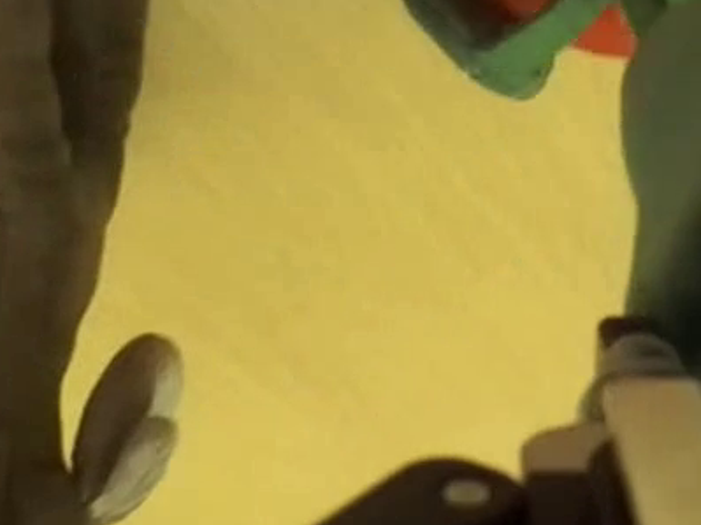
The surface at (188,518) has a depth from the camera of 62 cm.
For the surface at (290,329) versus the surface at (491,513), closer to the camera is the surface at (491,513).
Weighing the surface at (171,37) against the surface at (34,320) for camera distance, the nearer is the surface at (34,320).
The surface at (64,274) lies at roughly 33 cm from the camera.
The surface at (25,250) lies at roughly 32 cm from the camera.
